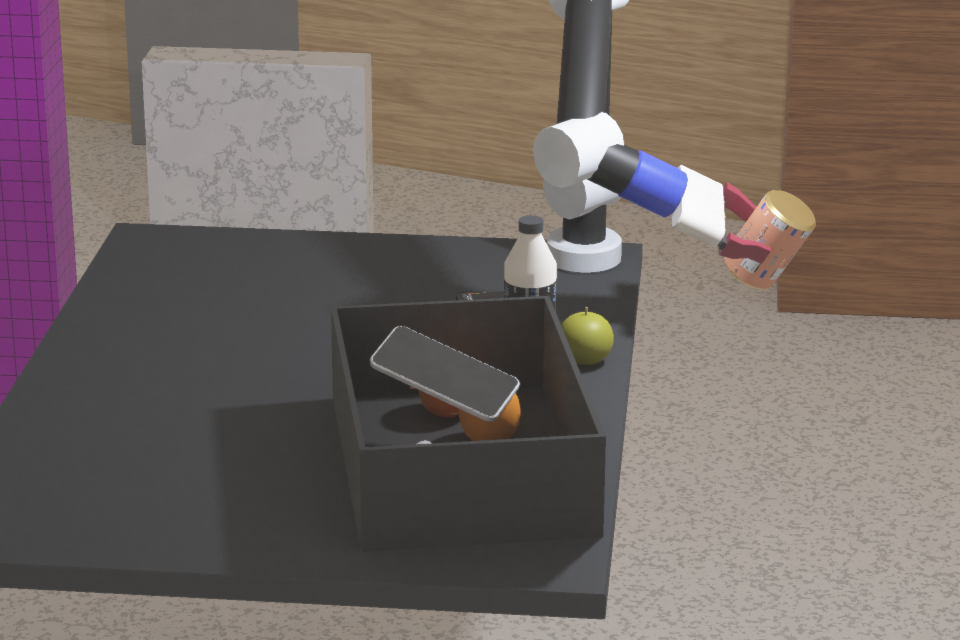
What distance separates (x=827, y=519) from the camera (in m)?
4.440

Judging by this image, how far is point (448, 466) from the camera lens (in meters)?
2.626

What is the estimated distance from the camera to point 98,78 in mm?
6358

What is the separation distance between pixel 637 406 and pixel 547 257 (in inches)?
73.49

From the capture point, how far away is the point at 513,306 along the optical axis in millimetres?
2973

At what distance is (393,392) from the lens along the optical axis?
2.997m

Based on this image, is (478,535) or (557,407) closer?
(478,535)

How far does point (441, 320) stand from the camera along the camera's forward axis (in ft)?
9.738

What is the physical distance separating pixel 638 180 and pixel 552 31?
2.741 meters

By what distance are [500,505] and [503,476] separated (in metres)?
0.034

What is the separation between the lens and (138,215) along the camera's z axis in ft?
18.988

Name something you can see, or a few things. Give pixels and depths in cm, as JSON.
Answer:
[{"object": "can", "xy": [776, 232], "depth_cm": 311.7}]

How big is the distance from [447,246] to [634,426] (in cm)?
141.2

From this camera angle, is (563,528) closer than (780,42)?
Yes

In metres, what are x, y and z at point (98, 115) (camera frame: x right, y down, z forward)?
(-0.974, -0.522, 6.400)

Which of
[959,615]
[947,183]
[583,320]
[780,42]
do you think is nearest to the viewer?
[583,320]

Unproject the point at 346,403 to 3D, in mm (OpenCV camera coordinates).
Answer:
(-147, 92, 2766)

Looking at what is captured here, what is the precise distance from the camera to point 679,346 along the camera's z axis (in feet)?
16.805
